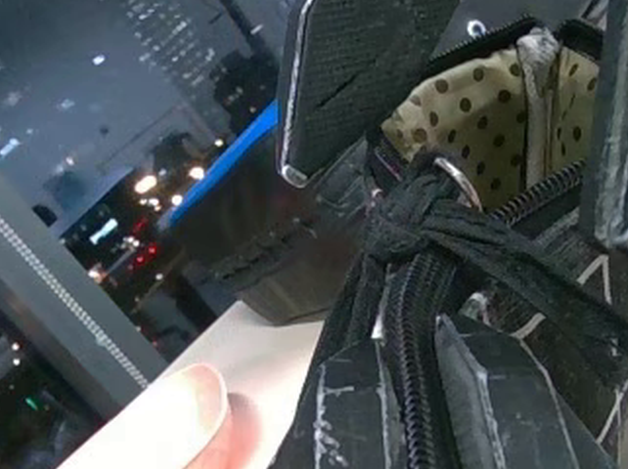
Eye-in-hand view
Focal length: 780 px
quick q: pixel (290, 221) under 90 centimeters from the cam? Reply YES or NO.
YES.
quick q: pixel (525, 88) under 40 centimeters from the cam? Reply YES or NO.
YES.
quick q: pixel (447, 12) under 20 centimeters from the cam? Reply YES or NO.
YES.
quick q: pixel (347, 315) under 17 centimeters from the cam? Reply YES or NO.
YES.
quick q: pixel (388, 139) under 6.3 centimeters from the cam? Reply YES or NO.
NO.
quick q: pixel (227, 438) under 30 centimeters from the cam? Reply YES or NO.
NO.
